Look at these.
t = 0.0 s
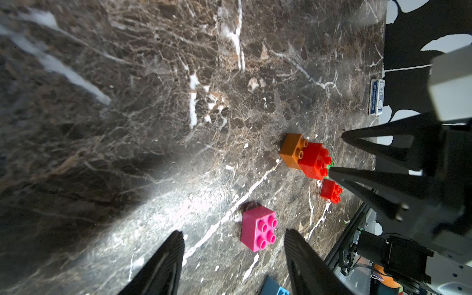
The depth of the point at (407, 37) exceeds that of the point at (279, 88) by 335 mm.
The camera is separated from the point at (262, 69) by 176 mm.
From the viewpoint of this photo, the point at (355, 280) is 540 mm away.
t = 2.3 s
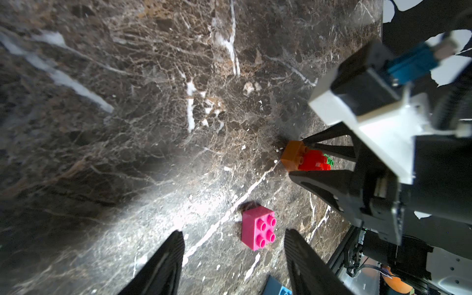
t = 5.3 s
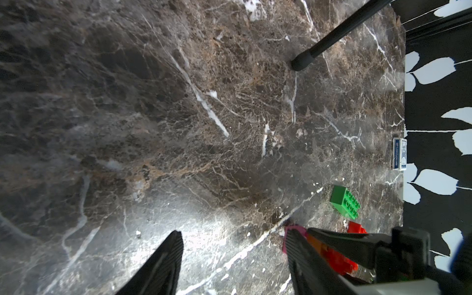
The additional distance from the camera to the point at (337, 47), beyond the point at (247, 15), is 119 mm.
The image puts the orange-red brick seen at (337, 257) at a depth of 186 mm.
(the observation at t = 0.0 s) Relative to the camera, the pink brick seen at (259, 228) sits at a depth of 164 mm.
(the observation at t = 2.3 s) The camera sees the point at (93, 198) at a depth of 102 mm.
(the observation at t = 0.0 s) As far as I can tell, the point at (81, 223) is 93 mm from the camera.
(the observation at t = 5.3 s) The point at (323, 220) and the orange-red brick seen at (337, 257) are 103 mm apart.
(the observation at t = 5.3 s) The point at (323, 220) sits 281 mm from the camera.
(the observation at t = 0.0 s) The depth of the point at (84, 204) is 93 mm.
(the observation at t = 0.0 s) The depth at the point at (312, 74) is 248 mm.
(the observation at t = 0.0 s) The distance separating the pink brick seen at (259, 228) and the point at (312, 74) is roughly 216 mm.
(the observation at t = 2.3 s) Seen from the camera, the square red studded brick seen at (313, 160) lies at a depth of 211 mm.
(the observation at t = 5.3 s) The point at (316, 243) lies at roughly 201 mm from the camera.
